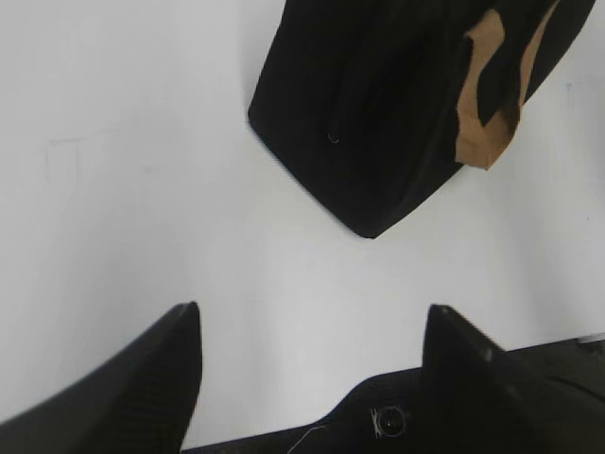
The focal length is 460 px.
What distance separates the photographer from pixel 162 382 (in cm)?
9.2

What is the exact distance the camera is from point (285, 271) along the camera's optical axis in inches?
15.03

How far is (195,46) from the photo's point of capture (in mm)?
446

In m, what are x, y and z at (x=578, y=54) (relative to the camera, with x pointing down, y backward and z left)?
(-0.166, -0.488, -0.284)

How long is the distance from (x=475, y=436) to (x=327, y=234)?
31.2 centimetres

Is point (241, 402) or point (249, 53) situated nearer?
point (241, 402)

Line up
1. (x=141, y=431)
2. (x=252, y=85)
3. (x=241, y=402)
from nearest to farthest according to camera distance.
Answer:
(x=141, y=431), (x=241, y=402), (x=252, y=85)

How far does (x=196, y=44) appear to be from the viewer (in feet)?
1.47

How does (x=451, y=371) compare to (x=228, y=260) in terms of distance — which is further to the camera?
(x=228, y=260)

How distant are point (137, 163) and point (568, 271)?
38.2 cm

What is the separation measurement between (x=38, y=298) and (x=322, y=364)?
0.737 feet

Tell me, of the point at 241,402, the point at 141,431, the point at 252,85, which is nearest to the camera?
the point at 141,431

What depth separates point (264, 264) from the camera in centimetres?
38.3

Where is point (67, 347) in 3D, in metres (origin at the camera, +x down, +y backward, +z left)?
(0.100, -0.350, 0.178)

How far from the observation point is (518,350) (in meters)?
0.38

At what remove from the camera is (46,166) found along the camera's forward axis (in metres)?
0.39

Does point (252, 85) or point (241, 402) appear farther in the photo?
point (252, 85)

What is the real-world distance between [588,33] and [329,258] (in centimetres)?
37.9

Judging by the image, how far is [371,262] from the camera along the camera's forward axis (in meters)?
0.39

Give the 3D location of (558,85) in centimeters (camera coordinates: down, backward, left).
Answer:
(-12.9, -47.1, -25.4)

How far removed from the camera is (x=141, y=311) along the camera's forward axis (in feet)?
1.19

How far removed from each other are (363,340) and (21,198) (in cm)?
30.1

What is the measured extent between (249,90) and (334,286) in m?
0.20
